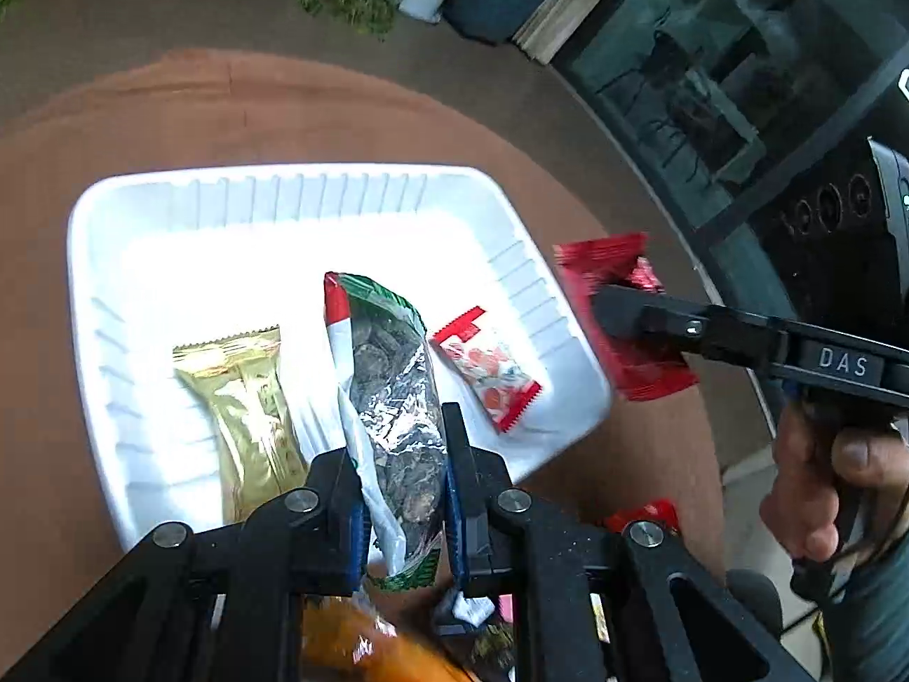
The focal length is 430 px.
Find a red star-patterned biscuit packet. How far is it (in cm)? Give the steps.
Pixel: (468, 340)
Endpoints: (454, 320), (522, 412)
Span in pixels = √((522 − 454)² + (412 − 320)²) = 114 px
Real span ≈ 7.6 cm
Distance = focal length × real span / span in pixels = 430 × 7.6 / 114 = 28.7 cm
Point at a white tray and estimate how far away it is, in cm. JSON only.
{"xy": [175, 258], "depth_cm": 22.2}
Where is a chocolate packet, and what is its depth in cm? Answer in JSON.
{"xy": [378, 337], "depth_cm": 10.4}
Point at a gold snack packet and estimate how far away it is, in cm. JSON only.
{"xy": [234, 375], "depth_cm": 20.0}
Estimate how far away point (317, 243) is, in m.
0.275
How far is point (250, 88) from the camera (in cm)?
32.0
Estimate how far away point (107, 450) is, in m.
0.131
